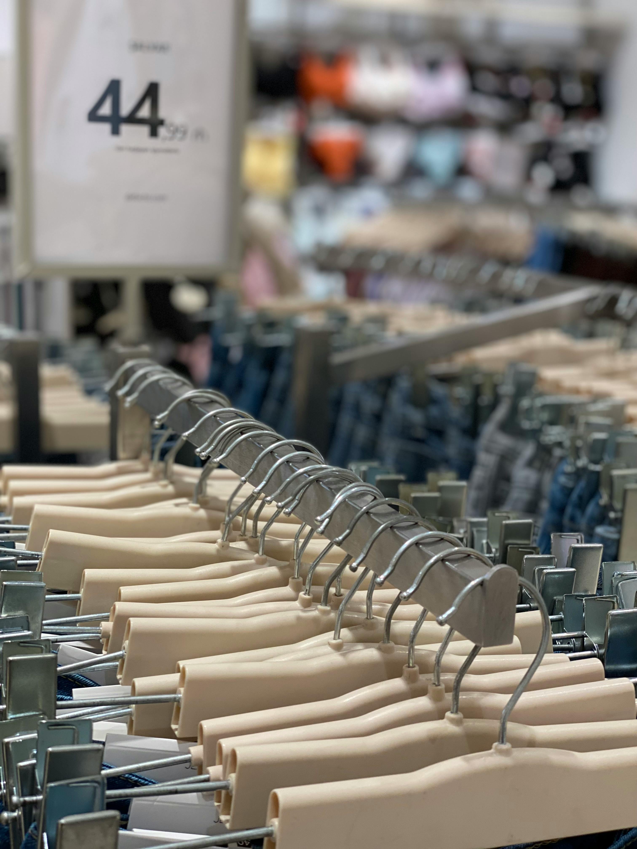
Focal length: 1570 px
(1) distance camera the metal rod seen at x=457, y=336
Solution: 1952 mm.
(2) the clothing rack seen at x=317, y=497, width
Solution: 36 mm.
